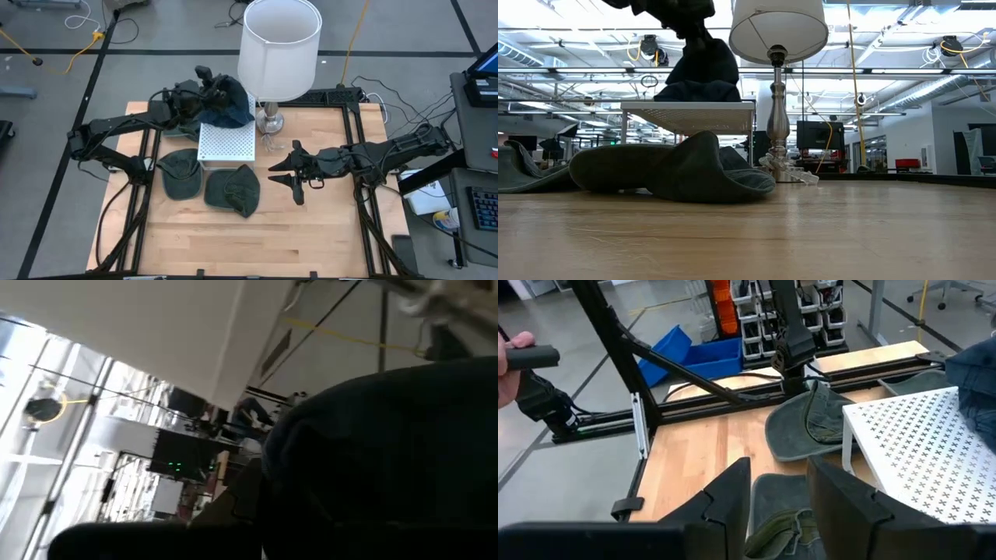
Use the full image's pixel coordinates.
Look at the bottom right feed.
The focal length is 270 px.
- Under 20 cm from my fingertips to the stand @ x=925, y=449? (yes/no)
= no
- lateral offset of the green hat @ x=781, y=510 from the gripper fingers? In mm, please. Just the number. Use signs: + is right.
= +36
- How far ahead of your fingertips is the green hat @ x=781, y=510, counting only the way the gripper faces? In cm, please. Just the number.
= 25.5
